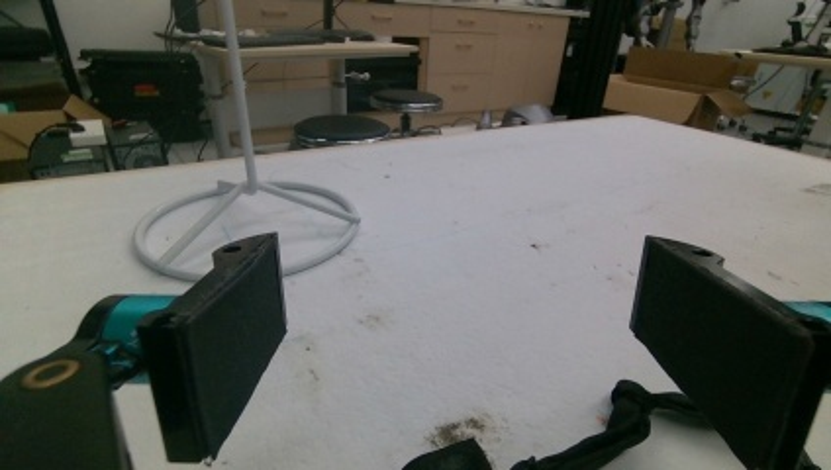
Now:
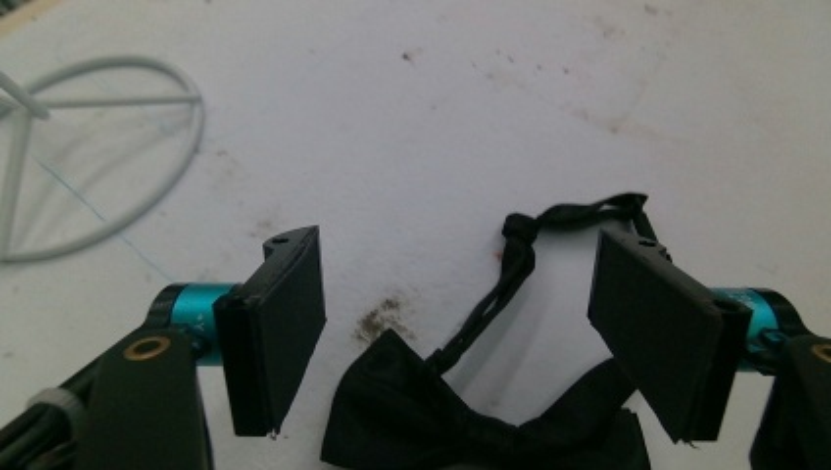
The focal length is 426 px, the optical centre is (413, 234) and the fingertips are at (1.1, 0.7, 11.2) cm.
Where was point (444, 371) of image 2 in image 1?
out of view
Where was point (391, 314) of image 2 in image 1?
[473, 433]
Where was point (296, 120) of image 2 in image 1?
[429, 258]
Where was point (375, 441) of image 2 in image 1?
out of view
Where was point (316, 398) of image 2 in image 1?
out of view
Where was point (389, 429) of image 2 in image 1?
out of view
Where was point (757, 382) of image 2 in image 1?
out of view
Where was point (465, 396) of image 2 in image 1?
out of view
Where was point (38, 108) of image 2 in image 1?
[254, 185]
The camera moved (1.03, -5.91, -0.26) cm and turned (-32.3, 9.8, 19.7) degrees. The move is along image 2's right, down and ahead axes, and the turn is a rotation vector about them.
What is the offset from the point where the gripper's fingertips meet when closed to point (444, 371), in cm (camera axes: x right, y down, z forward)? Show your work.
Same point in image 1: out of view, so can't triangulate
Depth by eye: about 15.4 cm
Right of the camera = (x - centre x) * depth / focal length = (444 - 413) * 15.4 / 426 = 1.1 cm
Down from the camera = (y - centre y) * depth / focal length = (371 - 234) * 15.4 / 426 = 5.0 cm
From the fingertips = (right, down, depth) - fingertips = (1.1, 5.0, 15.4) - (1.1, 0.7, 11.2) = (0.0, 4.3, 4.2) cm
Between the fingers? no
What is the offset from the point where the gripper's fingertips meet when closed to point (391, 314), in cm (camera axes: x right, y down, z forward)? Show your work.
Same point in image 1: (473, 433)
Lens distortion: small
With the camera's turn undone = (473, 433) rotated by (32.3, -9.8, -19.7) degrees = (415, 166)
Shift in y = 166 - 314 = -148 px
Pixels from centre = 166 - 234 = -68 px
Depth = (focal length * move down - pixels from centre * move ahead) / shift = (426 * (-5.91) - (-68) * (-0.26)) / (-148) = (-2517.66 - 17.68) / (-148) = -2535.34 / (-148) = 17.1 cm
Right of the camera = (x - centre x) * depth / focal length = (391 - 413) * 17.1 / 426 = -0.9 cm
Down from the camera = (y - centre y) * depth / focal length = (314 - 234) * 17.1 / 426 = 3.2 cm
From the fingertips = (right, down, depth) - fingertips = (-0.9, 3.2, 17.1) - (1.1, 0.7, 11.2) = (-2.0, 2.5, 5.9) cm
Between the fingers? no
